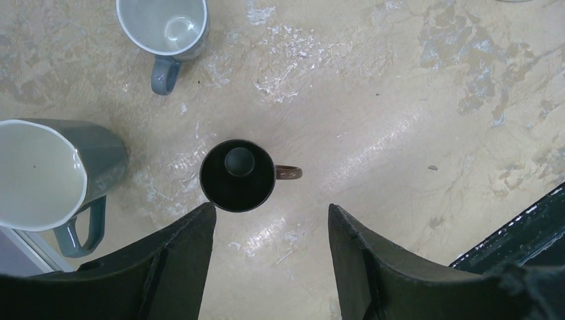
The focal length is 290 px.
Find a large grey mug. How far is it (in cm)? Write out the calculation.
Location: (46, 174)
Endpoints: (63, 120), (63, 255)
Span in the image = 255 - 120 = 135 px
Real span ≈ 10.9 cm
Depth = focal length * real span / span in the image = 290 * 10.9 / 135 = 23.4 cm
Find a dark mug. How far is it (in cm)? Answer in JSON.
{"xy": [237, 175], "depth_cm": 27.1}
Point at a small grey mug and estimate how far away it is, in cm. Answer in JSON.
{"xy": [166, 30], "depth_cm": 30.6}
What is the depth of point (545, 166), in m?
0.40
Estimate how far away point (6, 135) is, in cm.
20.2
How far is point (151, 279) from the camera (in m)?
0.08
